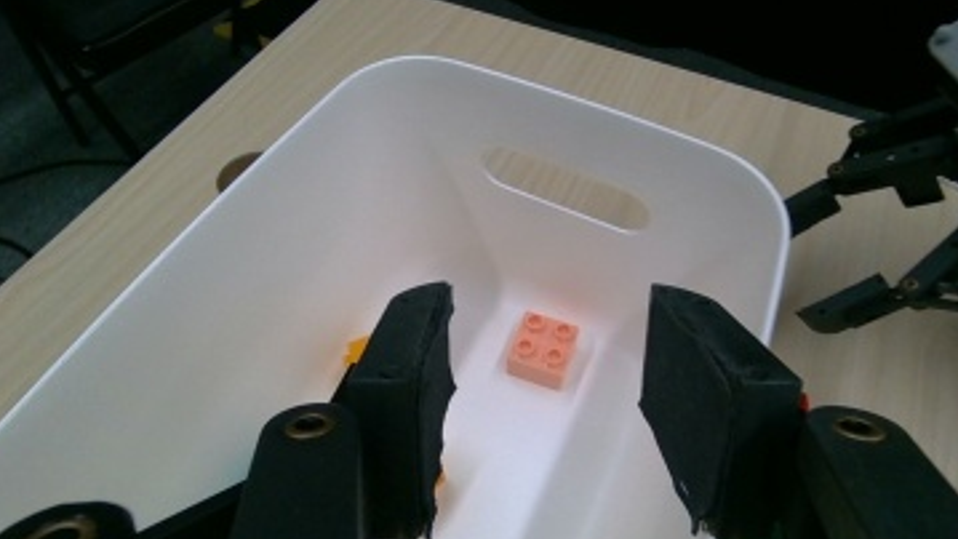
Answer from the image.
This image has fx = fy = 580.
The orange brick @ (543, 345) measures 3.2 centimeters across.
